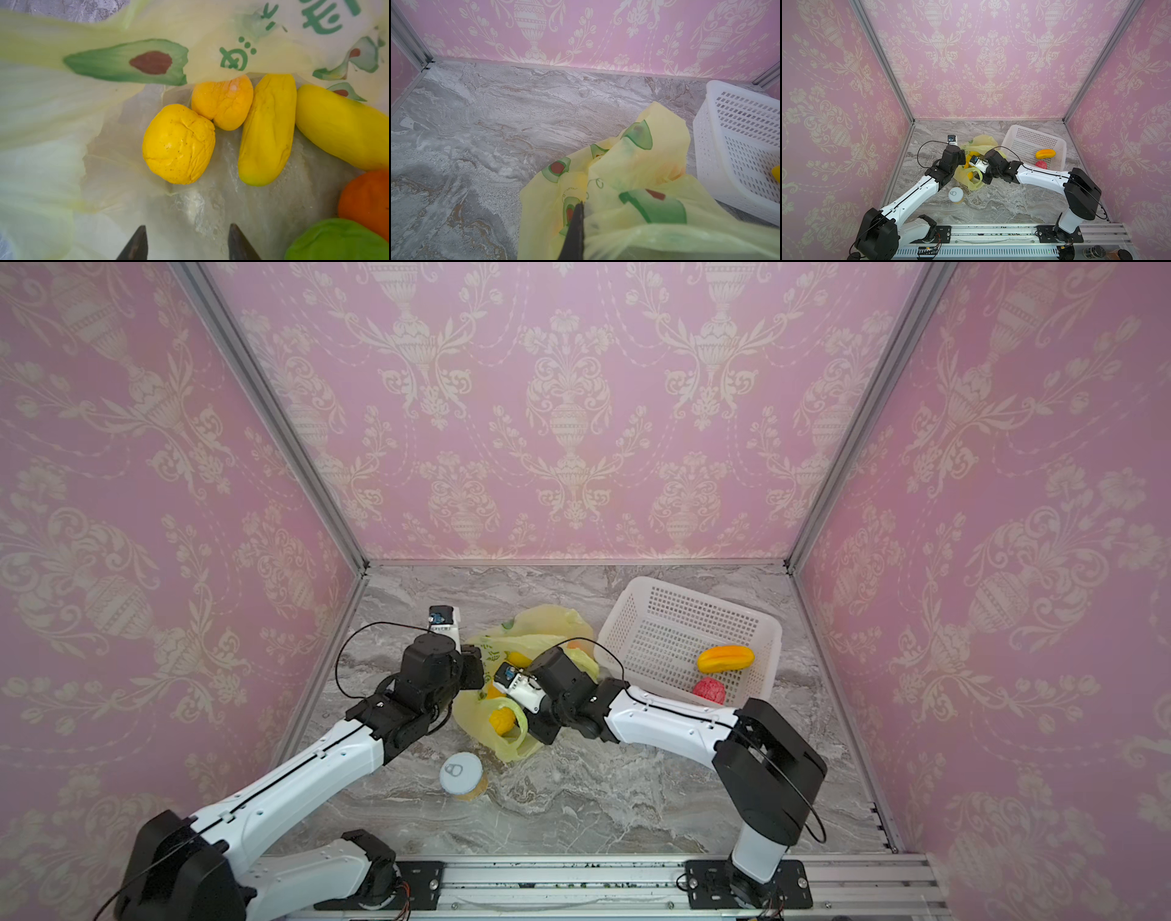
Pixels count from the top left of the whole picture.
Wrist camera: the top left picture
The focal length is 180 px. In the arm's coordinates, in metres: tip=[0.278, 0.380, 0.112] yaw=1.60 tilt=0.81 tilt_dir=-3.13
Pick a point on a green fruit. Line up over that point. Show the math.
Green fruit: pixel (342, 259)
Where the gripper would land: (182, 217)
Error right in the image ≈ 0.116 m
Error up in the image ≈ -0.022 m
Image right, in the arm's axes = (cos(yaw), sin(yaw)) = (cos(1.60), sin(1.60)) = (-0.029, 1.000)
Image up, in the arm's axes = (-sin(yaw), cos(yaw)) = (-1.000, -0.029)
Move = error right × image right + error up × image up = 0.116 × (-0.029, 1.000) + (-0.022) × (-1.000, -0.029) = (0.019, 0.117) m
Goal = tip + move = (0.278, 0.380) + (0.019, 0.117) = (0.297, 0.497) m
Length of the move = √(0.019² + 0.117²) = 0.119 m
Lined up to begin with (within 0.02 m)? 0.119 ≥ 0.02, so no
